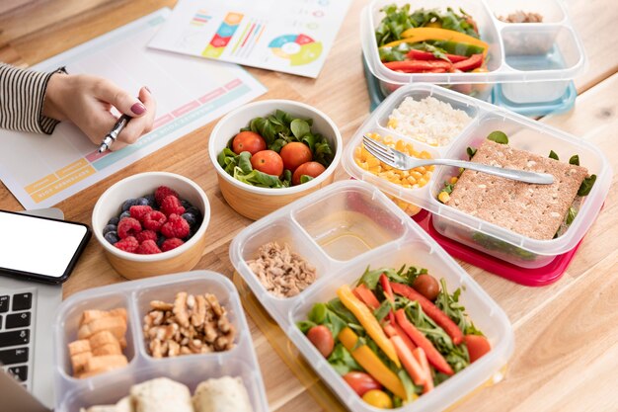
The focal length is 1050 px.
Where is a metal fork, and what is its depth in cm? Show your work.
Location: (479, 167)
Endpoints: (368, 151), (552, 181)
Apparent size = sqrt((552 - 368)^2 + (181 - 151)^2) = 186 px
True size: about 17.8 cm
Distance from the camera = focal length * true size / apparent size = 1050 * 17.8 / 186 = 100.5 cm
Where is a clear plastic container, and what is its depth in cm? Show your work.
Location: (457, 150)
Endpoints: (360, 126), (595, 215)
Apparent size = sqrt((595 - 360)^2 + (215 - 126)^2) = 251 px
True size: about 24.1 cm
Distance from the camera = focal length * true size / apparent size = 1050 * 24.1 / 251 = 100.8 cm
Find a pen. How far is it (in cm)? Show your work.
Location: (114, 132)
Endpoints: (99, 152), (127, 116)
Apparent size = sqrt((127 - 99)^2 + (152 - 116)^2) = 46 px
True size: about 4.5 cm
Distance from the camera = focal length * true size / apparent size = 1050 * 4.5 / 46 = 102.7 cm
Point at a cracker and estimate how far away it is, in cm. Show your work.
Location: (518, 195)
Endpoints: (455, 185), (575, 197)
Apparent size = sqrt((575 - 455)^2 + (197 - 185)^2) = 121 px
True size: about 11.4 cm
Distance from the camera = focal length * true size / apparent size = 1050 * 11.4 / 121 = 98.9 cm
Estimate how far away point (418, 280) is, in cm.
93.7
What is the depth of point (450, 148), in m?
1.031
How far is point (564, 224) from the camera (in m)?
0.987
